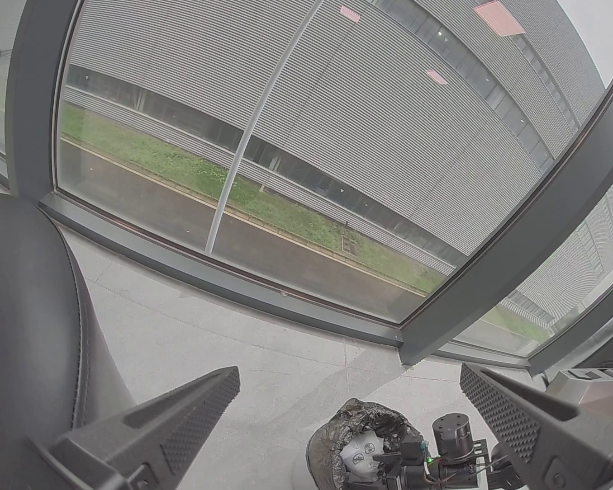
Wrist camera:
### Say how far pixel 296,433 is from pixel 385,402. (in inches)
about 13 inches

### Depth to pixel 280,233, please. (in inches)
about 27 inches

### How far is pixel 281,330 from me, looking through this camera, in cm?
about 69 centimetres

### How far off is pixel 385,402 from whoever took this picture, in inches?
about 25 inches

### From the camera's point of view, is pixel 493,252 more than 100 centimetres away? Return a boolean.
false

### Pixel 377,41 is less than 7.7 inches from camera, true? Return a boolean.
false

